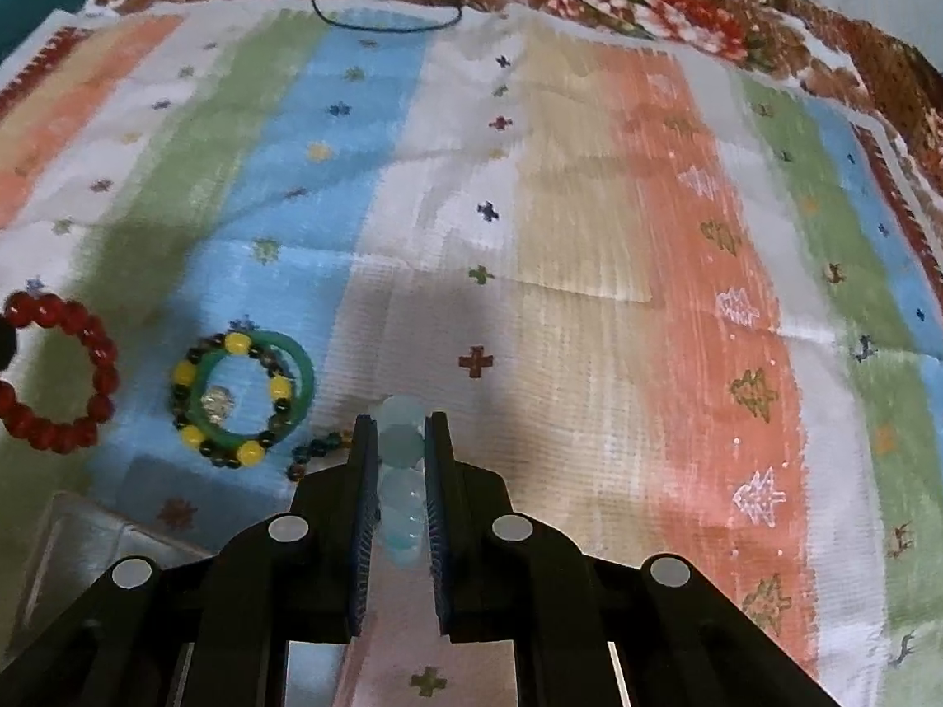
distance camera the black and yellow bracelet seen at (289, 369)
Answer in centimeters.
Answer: approximately 28.1 cm
